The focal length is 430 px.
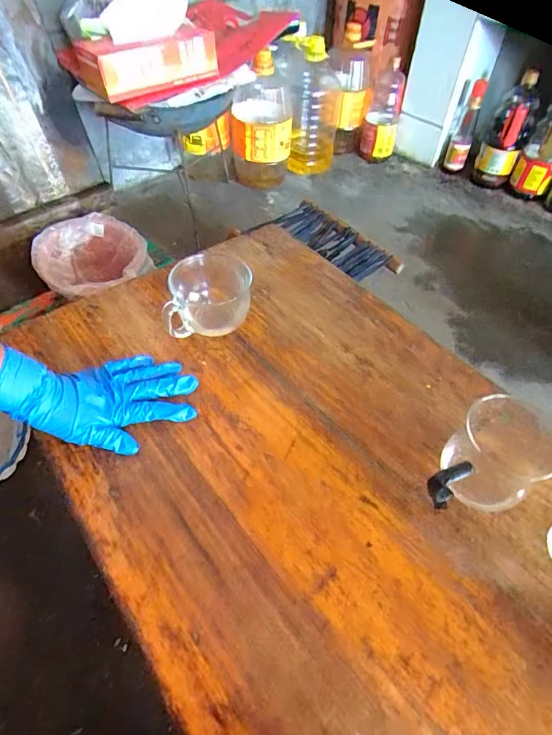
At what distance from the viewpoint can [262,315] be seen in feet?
1.961

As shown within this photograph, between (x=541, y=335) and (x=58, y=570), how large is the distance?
1.018 m

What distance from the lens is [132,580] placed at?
0.379 m

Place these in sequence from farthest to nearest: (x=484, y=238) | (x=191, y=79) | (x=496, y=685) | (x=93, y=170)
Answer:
(x=484, y=238) → (x=93, y=170) → (x=191, y=79) → (x=496, y=685)

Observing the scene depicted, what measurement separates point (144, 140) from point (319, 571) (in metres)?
1.197

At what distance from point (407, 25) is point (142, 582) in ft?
4.662

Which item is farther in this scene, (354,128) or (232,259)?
(354,128)

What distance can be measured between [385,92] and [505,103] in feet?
1.023

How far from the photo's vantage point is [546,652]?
350 mm

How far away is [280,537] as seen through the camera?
1.324 feet

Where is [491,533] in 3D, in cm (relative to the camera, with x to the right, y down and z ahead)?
(20.6, 15.9, 40.7)

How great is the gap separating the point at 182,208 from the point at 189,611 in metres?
1.001

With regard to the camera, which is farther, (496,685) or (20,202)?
(20,202)

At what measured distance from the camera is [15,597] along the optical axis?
588mm

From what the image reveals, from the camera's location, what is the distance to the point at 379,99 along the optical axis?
1.206m

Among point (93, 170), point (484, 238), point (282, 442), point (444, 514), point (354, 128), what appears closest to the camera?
point (444, 514)

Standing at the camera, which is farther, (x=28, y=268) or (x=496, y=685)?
(x=28, y=268)

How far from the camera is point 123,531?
405 mm

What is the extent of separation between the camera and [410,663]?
34.4 cm

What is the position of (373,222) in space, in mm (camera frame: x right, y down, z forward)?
(255, -380, 1115)

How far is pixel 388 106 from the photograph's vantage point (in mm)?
1214

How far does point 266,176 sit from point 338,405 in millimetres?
1012

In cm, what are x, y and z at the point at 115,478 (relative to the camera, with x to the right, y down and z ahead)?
(-16.5, 11.5, 43.9)
